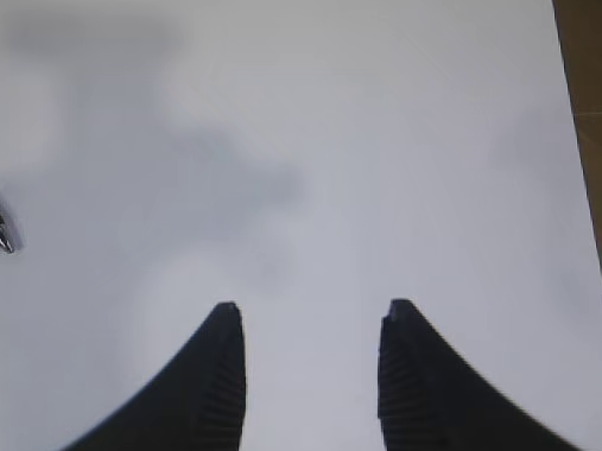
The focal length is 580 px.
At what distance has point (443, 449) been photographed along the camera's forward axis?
0.076m

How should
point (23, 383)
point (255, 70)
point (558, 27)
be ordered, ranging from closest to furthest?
point (23, 383), point (255, 70), point (558, 27)

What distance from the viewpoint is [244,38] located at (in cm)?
36.3

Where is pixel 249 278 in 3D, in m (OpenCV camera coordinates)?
(-0.030, 0.031, 0.347)

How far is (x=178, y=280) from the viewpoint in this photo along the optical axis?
0.342 m

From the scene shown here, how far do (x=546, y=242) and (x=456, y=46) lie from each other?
141mm

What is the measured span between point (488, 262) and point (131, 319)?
0.714ft

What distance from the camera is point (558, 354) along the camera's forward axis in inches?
14.34

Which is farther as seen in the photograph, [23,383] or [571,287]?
[571,287]

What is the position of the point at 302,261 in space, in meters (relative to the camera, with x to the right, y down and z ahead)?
(0.001, 0.022, 0.351)

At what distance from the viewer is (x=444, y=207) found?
366 mm

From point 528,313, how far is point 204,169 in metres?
0.219

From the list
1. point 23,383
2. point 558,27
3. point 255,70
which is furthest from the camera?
point 558,27

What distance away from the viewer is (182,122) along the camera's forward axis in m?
0.352

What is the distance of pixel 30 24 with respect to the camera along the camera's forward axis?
0.348 meters

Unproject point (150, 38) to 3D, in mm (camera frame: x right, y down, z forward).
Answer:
(-92, -115, 356)

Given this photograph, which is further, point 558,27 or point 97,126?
point 558,27

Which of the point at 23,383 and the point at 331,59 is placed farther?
the point at 331,59

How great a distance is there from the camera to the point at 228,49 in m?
0.361

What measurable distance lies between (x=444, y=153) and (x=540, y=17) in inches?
4.78

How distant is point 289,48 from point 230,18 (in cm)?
4.1

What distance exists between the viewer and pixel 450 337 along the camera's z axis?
35.7 cm

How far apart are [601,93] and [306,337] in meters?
1.036
